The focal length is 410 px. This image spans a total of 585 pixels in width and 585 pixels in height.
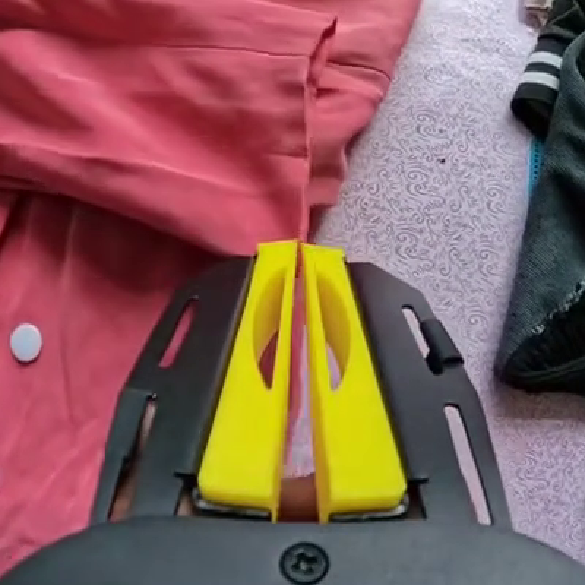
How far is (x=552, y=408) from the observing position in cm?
26.4

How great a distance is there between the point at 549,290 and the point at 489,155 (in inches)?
4.40

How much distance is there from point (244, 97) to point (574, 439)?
34.0 cm

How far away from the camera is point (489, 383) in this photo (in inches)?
10.73

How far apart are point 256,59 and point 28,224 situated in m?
0.235

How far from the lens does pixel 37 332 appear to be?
0.974ft

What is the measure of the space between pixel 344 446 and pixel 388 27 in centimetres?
29.9

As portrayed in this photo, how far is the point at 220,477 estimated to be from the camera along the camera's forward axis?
0.211ft

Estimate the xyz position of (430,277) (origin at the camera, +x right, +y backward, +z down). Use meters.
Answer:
(0.099, -0.284, -0.010)

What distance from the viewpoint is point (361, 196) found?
0.293 m

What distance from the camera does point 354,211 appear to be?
0.294 m

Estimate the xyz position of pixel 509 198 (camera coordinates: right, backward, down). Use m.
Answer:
(0.164, -0.278, -0.067)

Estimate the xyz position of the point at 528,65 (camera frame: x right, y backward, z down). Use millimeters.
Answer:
(194, -267, -179)

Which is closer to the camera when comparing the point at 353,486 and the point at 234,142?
the point at 353,486

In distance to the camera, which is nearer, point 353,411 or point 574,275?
point 353,411

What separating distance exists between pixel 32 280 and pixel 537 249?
388 mm

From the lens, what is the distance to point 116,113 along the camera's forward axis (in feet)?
0.857

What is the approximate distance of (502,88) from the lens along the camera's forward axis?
0.928ft

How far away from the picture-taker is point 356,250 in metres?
0.291

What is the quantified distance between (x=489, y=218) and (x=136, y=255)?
0.863 ft

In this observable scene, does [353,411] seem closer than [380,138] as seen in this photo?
Yes
